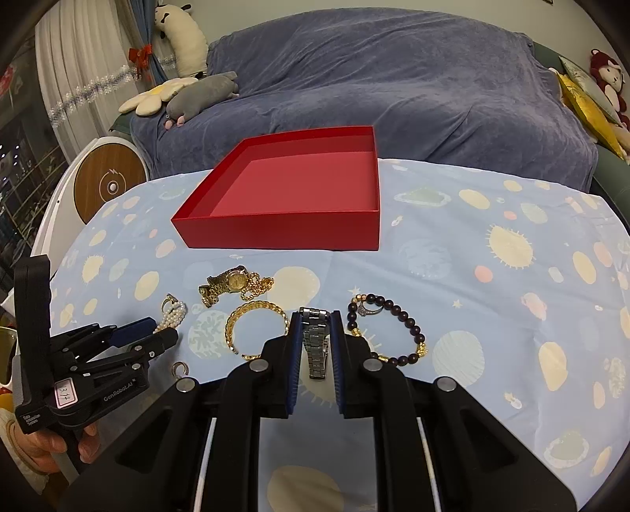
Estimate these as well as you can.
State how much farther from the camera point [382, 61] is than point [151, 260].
20.8 inches
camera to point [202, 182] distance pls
12.3 inches
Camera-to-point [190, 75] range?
48.6 inches
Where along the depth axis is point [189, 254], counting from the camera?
11.1 inches
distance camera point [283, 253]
10.1 inches
